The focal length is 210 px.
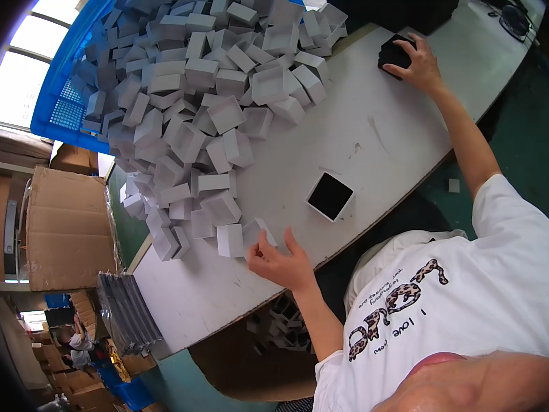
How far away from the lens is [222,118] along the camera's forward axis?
485 mm

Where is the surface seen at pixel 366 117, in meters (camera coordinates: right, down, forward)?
(0.210, -0.207, 0.428)

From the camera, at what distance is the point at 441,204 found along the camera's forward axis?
942 mm

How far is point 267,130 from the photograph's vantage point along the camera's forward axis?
51.3 cm

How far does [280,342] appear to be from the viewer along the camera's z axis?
1.149 metres

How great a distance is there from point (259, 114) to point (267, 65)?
15.0 centimetres

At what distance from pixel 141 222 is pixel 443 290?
93.8 centimetres

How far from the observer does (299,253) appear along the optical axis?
401mm

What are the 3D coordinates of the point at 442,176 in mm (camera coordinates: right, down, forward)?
(935, -170, 904)

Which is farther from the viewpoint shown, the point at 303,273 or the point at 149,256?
the point at 149,256

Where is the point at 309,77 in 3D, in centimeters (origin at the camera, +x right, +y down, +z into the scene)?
(7.3, -28.9, 40.8)

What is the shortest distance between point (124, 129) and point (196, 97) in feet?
0.813

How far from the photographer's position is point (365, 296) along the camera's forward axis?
1.057ft

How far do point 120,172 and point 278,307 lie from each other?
1199 millimetres

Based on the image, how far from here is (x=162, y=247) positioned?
1.901 ft

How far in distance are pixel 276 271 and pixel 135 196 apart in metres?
0.645

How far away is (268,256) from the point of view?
0.386 m

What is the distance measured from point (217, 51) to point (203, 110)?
0.167 metres

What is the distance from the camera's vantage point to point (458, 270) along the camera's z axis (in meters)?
0.175
